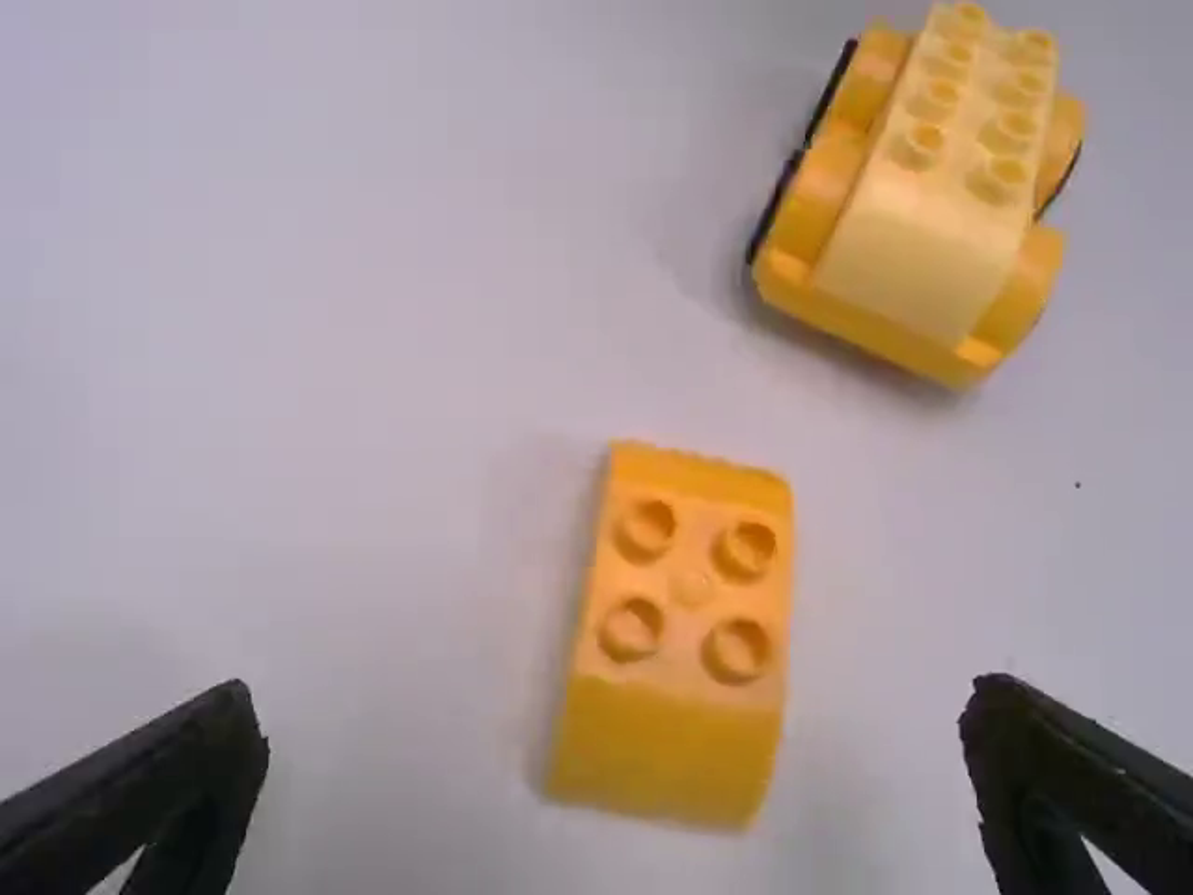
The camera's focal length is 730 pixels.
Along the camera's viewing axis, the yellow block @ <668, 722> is 10.6 cm out.
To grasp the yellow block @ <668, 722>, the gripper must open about 3.2 cm.
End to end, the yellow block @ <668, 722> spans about 5.8 cm.
